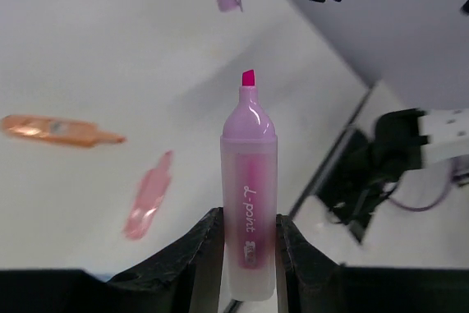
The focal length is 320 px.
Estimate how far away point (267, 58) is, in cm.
57.7
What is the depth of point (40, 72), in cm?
36.4
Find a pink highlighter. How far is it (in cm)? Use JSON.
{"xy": [249, 140], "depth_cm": 12.6}
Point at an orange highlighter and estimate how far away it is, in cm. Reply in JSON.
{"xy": [55, 131], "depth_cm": 33.8}
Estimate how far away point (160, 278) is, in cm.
7.4
